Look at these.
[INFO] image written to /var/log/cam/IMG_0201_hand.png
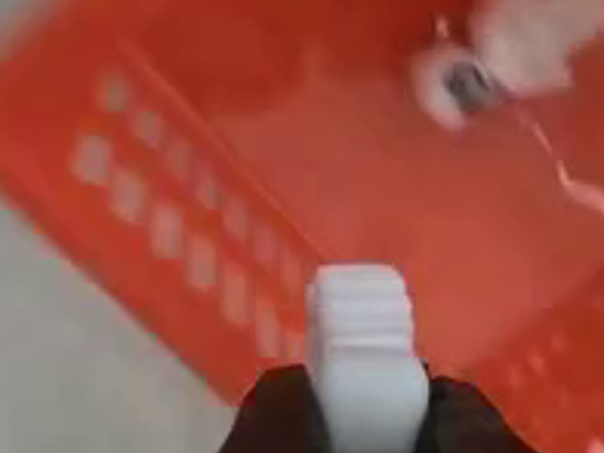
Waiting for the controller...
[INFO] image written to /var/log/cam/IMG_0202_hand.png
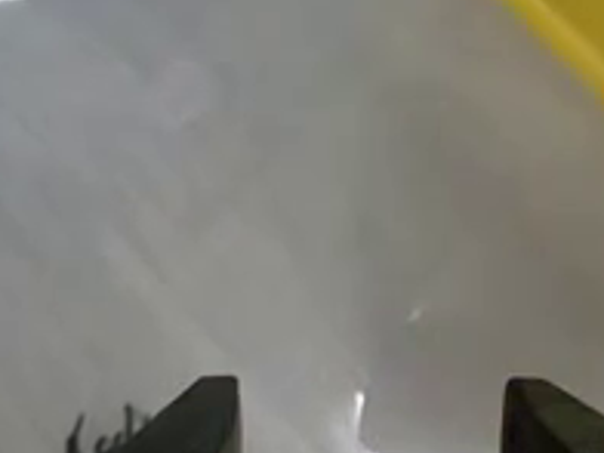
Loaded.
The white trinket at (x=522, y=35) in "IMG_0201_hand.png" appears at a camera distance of 16.6 centimeters.
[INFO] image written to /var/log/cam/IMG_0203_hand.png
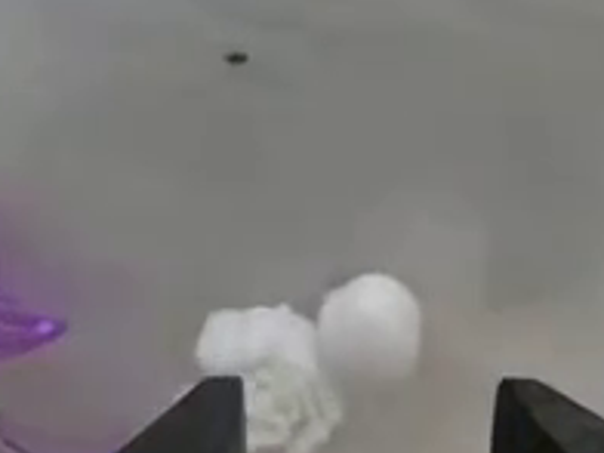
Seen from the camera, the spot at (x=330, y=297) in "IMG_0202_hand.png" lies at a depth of 23.9 centimeters.
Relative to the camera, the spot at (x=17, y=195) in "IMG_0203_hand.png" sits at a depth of 12.6 centimeters.
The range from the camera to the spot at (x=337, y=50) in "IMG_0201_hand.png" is 17.3 centimeters.
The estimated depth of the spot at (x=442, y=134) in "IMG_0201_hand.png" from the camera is 18.2 centimeters.
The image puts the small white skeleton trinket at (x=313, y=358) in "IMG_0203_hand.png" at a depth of 12.7 centimeters.
